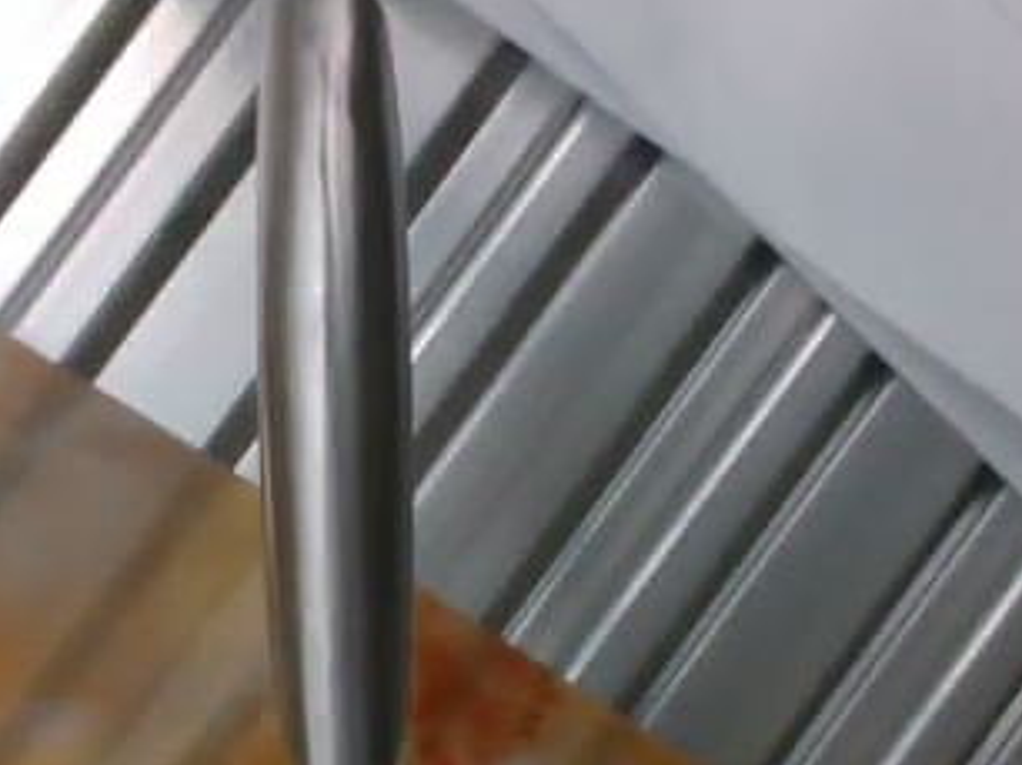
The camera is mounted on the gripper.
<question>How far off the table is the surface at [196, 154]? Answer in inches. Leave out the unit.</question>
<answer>0.0</answer>
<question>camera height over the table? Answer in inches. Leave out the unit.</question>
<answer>14.5</answer>
